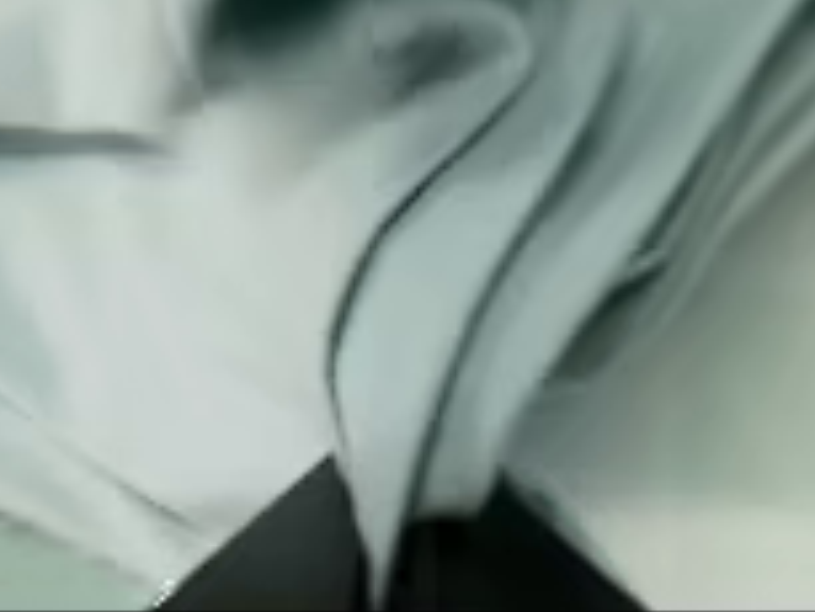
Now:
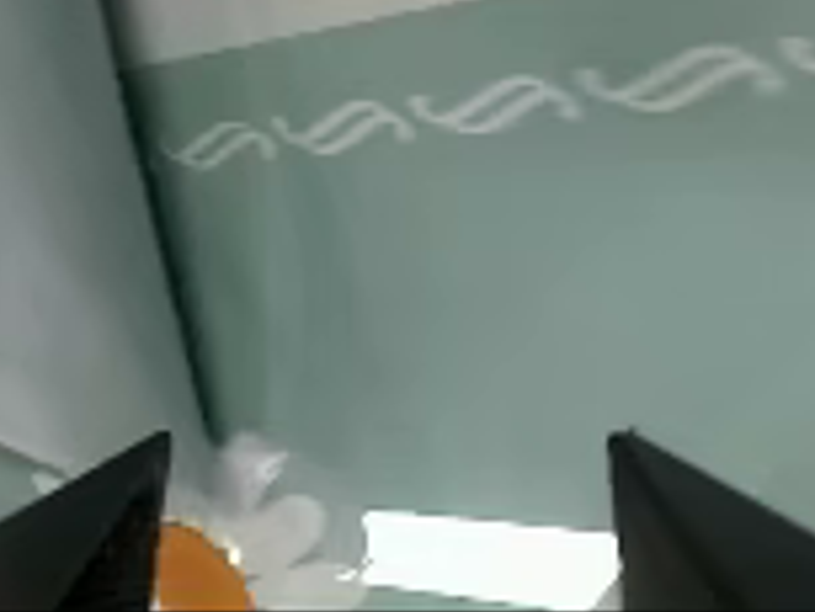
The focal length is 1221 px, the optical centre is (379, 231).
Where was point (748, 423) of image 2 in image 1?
out of view
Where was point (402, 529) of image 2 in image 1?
out of view
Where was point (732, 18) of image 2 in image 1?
out of view
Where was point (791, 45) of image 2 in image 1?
out of view
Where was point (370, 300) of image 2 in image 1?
out of view
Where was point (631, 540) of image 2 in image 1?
on the gripper
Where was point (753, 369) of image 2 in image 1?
out of view
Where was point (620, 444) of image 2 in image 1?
on the gripper
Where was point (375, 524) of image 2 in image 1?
out of view
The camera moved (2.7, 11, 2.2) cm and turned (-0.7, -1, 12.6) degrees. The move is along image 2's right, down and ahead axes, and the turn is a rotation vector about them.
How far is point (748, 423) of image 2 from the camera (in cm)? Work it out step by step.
Same point in image 1: out of view, so can't triangulate
Estimated depth ~ 21.5 cm
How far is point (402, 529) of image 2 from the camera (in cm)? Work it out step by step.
Same point in image 1: out of view, so can't triangulate
Estimated depth ~ 27.8 cm
